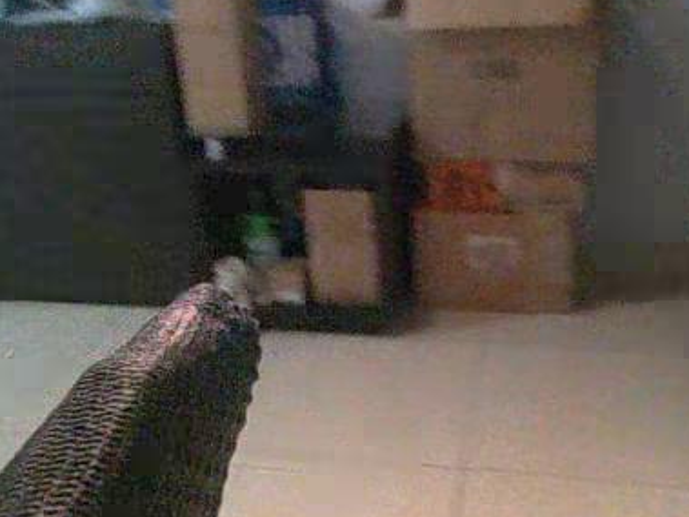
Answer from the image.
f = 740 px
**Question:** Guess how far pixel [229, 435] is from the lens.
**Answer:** Estimated at 0.09 m.

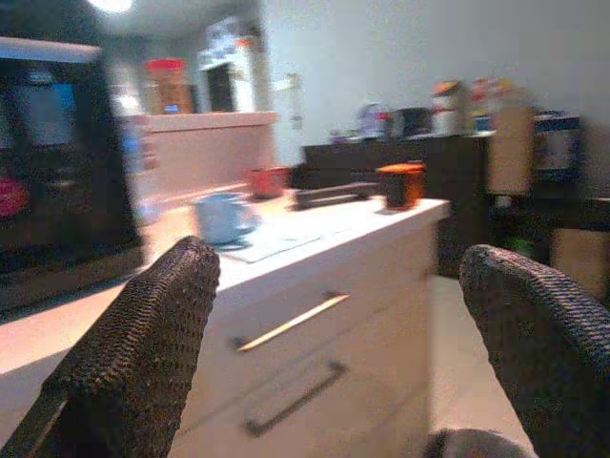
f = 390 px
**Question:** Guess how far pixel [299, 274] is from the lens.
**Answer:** Estimated at 0.52 m.

